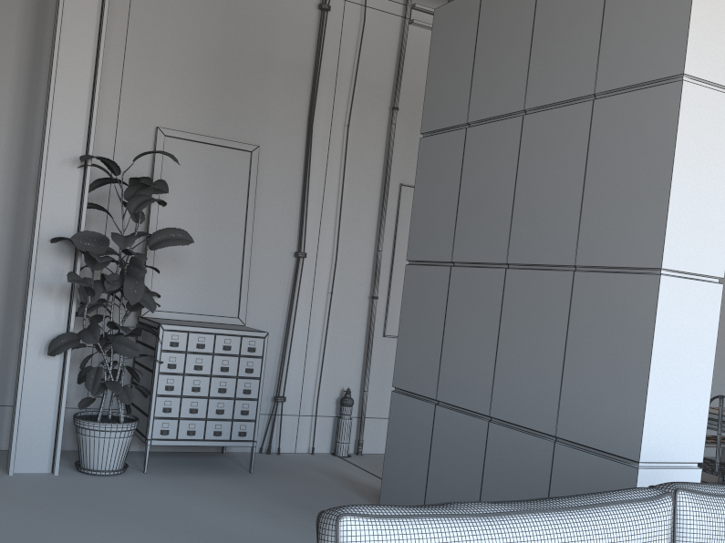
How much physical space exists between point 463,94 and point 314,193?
2080 millimetres

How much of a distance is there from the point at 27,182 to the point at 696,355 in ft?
14.5

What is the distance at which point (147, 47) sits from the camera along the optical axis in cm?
597

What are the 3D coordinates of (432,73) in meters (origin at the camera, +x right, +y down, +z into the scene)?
(0.44, -1.26, 5.21)

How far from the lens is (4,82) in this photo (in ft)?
18.1

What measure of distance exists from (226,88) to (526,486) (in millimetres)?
3841

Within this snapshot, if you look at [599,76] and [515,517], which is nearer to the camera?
[515,517]

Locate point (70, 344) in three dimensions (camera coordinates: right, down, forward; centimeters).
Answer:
(-183, 46, 499)

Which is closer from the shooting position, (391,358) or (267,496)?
(267,496)

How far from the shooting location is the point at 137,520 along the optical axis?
4348 mm

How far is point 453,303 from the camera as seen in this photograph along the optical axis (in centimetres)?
472

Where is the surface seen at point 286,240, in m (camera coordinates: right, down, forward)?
(-0.61, -0.25, 6.55)

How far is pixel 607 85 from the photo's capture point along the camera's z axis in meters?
3.85

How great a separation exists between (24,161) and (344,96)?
2.60 meters

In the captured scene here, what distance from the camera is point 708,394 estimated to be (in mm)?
3611

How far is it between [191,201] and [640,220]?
11.7 ft

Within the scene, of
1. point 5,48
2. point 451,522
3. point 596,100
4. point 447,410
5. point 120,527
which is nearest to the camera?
point 451,522

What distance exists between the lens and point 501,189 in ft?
14.6

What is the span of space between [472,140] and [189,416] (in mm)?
2655

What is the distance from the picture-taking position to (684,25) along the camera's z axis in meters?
3.50

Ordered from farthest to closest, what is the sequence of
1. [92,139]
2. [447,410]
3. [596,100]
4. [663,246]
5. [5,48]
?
[5,48]
[92,139]
[447,410]
[596,100]
[663,246]

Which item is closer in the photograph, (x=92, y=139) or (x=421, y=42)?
(x=92, y=139)

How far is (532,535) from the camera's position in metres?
1.88
